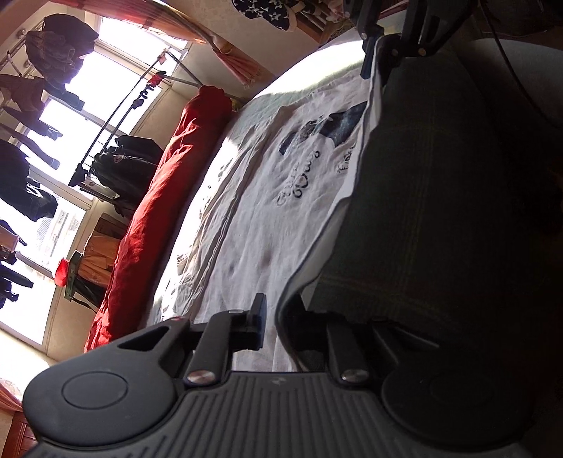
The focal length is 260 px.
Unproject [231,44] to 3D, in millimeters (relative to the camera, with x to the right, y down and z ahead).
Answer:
(-362, -1487, 1601)

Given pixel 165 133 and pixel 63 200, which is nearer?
pixel 63 200

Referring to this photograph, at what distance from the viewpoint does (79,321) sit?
73.64 inches

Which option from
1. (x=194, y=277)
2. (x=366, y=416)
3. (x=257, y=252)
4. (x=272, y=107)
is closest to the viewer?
(x=366, y=416)

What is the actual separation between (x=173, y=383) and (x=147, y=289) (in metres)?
0.785

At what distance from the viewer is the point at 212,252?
1.290 ft

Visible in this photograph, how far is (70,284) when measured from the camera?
147.4 centimetres

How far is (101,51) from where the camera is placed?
6.193 feet

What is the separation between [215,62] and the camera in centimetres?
188.0

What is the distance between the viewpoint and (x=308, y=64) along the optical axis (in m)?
0.534

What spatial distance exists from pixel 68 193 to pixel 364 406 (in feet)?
9.271

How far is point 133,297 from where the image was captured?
70.9 centimetres

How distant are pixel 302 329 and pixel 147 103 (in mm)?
2955

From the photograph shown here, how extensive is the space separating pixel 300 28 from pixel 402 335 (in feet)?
4.533

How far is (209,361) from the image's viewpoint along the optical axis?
67mm

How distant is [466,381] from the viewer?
4.8 cm

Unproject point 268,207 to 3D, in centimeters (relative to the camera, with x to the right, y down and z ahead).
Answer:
(-1.2, -3.7, 31.7)

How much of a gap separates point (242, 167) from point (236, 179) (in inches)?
0.91

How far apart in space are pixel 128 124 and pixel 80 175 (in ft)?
3.306

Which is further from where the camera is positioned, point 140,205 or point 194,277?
point 140,205

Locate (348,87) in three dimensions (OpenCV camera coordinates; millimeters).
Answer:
(99, -212, 319)

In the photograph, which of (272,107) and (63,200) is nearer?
(272,107)

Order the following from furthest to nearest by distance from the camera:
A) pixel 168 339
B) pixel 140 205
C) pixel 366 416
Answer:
pixel 140 205, pixel 168 339, pixel 366 416
